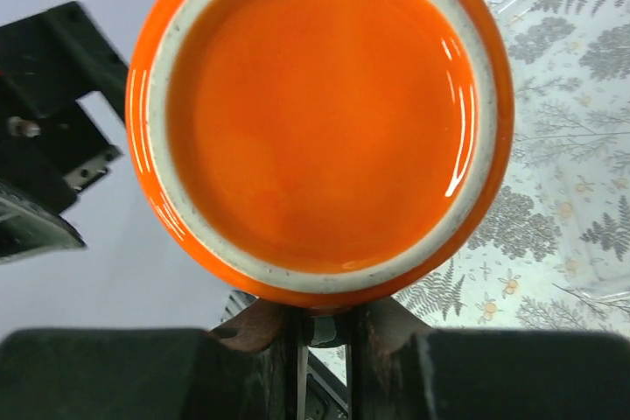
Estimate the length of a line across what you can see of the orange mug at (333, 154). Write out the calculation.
Actual size ≈ 7.9 cm
Edges: (131, 154), (509, 154)
Apparent size = 509 − 131 = 378 px
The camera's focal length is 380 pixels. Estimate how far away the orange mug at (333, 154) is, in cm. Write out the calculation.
Depth = focal length × actual size / apparent size = 380 × 7.9 / 378 = 7.9 cm
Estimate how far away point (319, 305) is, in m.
0.087
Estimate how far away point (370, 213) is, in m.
0.083
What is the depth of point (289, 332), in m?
0.073
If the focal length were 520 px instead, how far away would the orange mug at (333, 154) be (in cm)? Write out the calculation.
Depth = focal length × actual size / apparent size = 520 × 7.9 / 378 = 10.9 cm
